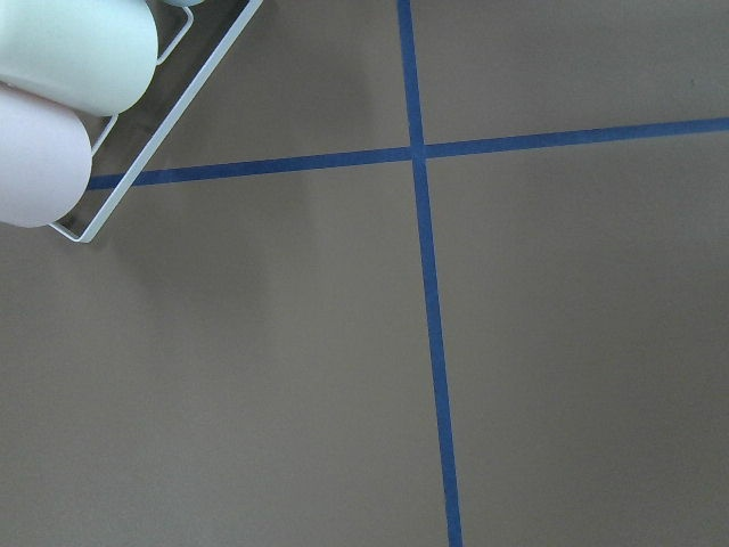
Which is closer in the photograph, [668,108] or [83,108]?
[83,108]

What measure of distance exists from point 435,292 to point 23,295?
30.2 cm

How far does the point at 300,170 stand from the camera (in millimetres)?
388

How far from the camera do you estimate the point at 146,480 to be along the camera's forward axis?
15.28 inches

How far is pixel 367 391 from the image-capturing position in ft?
1.276

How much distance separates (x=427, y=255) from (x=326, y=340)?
97 millimetres

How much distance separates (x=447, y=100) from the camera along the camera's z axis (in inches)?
15.30

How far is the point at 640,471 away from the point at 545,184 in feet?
0.732

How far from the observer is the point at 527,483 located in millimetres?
389

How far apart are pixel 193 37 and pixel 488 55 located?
0.216m

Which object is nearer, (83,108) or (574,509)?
(83,108)

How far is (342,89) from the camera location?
1.274 ft

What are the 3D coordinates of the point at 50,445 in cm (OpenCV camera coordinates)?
(-23.1, 12.4, 38.8)

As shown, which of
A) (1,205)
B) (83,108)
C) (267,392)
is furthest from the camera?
(267,392)

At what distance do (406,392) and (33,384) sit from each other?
273mm

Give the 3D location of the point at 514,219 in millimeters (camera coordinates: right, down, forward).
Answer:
(110, -42, 389)

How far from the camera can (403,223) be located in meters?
0.389

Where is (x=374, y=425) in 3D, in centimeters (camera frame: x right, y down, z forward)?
(0.7, 10.9, 38.9)

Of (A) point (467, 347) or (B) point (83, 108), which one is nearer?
(B) point (83, 108)

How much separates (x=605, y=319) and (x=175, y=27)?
37.8 cm

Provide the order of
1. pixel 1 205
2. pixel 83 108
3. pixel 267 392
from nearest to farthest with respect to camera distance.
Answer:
1. pixel 1 205
2. pixel 83 108
3. pixel 267 392

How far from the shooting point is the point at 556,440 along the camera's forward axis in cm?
38.9

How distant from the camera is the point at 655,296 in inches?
15.33
